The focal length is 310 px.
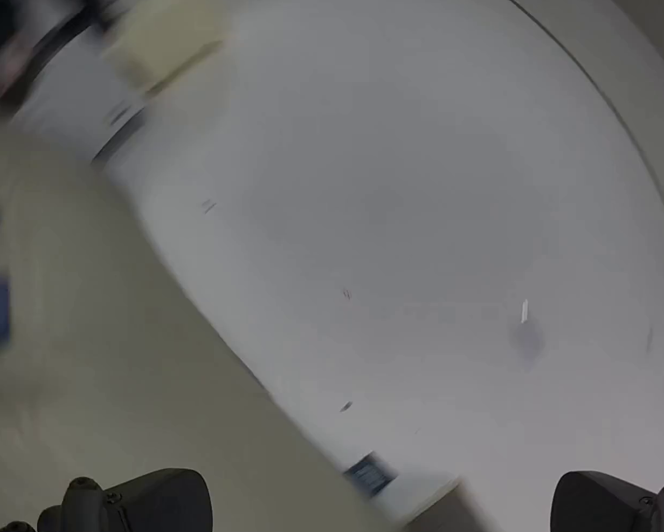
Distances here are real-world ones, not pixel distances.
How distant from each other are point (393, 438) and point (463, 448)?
336mm

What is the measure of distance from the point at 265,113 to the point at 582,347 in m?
1.895

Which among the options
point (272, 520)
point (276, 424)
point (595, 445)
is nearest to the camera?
point (272, 520)

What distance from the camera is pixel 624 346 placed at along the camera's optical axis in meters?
1.098

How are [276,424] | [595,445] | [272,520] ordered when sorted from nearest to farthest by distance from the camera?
[272,520]
[276,424]
[595,445]

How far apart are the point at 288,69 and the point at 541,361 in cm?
183.2

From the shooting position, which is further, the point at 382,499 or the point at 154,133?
the point at 154,133

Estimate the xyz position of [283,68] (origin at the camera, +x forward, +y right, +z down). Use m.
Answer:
(1.305, -0.268, -0.957)

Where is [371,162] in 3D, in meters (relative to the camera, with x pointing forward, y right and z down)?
(1.242, 0.150, -0.435)

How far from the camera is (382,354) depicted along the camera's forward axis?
1128 millimetres

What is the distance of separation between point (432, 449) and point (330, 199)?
3.668ft

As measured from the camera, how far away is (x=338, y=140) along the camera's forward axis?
49.32 inches

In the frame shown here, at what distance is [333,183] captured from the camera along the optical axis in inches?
48.17

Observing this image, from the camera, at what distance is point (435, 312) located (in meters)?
1.161

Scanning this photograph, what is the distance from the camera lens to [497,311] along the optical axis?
117.1 centimetres

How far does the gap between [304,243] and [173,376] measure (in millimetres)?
706

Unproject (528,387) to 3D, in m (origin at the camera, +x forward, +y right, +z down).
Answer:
(1.124, 0.898, 0.537)

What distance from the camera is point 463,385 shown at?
3.670ft

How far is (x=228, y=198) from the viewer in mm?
1196

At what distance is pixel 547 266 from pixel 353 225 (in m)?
0.933

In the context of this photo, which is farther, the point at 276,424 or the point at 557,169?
the point at 557,169

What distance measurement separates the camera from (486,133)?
1234mm
